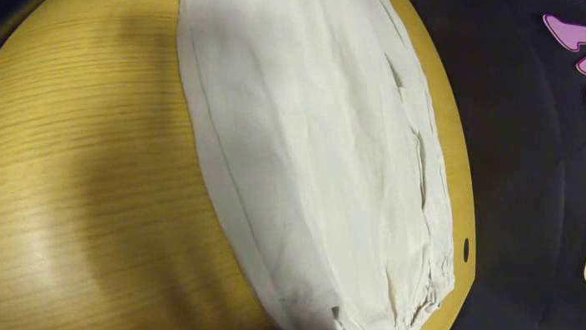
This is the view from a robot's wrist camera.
Straight-line distance, the surface at (285,310) to the surface at (518,327), in inches? Answer in JSON.
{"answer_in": 29.1}
Straight-line distance, the surface at (373,91) to the surface at (521,234), in inches? Answer in JSON.
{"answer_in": 23.8}
Straight-line distance, the surface at (325,225) to the surface at (229,259), in inches? Answer in JSON.
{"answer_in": 2.4}
